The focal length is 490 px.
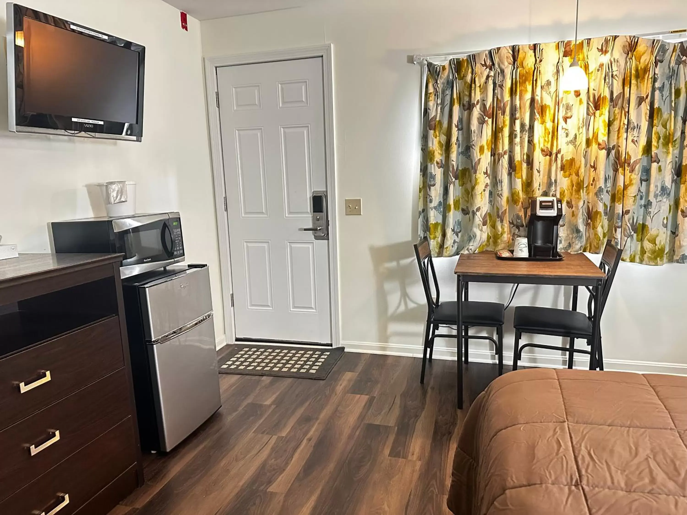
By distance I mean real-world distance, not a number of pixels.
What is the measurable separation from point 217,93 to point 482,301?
7.96 ft

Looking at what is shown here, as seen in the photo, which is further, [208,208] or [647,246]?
[208,208]

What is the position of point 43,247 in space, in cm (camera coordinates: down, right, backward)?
(-5, -142, -233)

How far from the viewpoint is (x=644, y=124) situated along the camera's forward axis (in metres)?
2.84

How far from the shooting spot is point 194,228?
3.54m

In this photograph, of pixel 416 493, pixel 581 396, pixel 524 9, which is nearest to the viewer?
pixel 581 396

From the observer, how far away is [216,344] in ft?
12.7

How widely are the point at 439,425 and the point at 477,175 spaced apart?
1522 mm

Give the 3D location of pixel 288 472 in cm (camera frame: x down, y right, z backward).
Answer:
(98, -25, -224)

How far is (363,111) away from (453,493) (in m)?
2.48

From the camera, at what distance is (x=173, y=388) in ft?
7.93

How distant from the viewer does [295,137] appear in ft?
11.7

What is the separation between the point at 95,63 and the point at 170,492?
1.98 m

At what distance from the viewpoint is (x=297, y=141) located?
11.7 ft

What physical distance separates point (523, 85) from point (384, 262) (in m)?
1.45

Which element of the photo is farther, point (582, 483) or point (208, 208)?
point (208, 208)

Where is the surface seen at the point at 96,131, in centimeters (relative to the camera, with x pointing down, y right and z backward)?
(-62, -121, -241)

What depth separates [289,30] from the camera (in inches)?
136

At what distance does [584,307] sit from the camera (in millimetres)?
3227

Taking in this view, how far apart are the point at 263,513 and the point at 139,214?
1.57m

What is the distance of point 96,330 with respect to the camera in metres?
1.92

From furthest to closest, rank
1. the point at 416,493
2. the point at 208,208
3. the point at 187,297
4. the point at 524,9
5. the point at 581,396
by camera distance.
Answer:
the point at 208,208, the point at 524,9, the point at 187,297, the point at 416,493, the point at 581,396

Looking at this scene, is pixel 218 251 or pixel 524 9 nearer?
pixel 524 9
